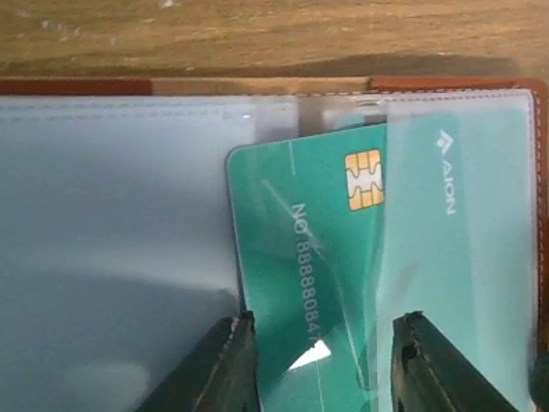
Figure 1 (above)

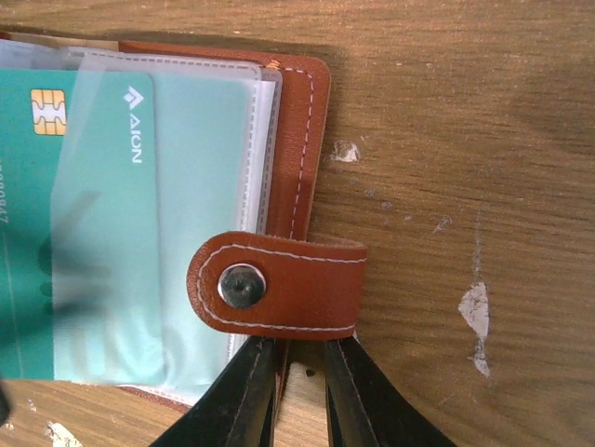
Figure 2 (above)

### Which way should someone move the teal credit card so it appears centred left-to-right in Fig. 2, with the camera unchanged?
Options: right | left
right

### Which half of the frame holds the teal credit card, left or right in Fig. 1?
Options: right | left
right

